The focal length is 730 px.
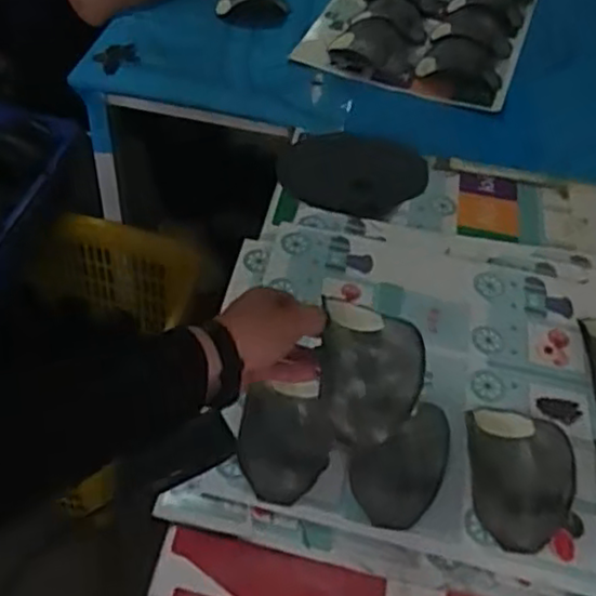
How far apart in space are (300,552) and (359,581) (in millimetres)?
62

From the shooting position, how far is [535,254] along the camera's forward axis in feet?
3.443

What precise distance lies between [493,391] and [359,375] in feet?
0.861

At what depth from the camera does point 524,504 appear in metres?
0.825

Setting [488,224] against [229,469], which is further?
[488,224]

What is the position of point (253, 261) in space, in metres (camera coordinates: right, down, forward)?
(-0.062, -0.055, 1.006)

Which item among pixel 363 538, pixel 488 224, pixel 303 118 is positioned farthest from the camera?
pixel 303 118

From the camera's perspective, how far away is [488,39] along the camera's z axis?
1.360m

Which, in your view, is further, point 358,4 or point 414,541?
point 358,4

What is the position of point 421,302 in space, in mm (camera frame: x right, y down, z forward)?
(160, -1, 979)

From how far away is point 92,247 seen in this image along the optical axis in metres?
1.592

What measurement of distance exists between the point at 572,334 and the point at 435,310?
174 millimetres

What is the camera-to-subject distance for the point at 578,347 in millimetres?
960

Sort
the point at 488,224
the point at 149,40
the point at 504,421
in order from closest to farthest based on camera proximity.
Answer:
the point at 504,421 < the point at 488,224 < the point at 149,40

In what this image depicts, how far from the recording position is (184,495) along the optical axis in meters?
0.787

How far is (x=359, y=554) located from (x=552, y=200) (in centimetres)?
62.2

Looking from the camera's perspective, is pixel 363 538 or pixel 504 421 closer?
pixel 363 538

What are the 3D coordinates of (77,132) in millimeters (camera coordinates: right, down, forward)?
(-461, -345, 1455)

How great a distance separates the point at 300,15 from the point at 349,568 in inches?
40.64

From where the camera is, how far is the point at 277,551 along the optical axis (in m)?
0.779

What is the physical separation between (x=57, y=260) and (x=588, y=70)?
3.999ft

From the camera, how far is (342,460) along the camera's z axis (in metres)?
0.829

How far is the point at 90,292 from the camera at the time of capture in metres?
1.627
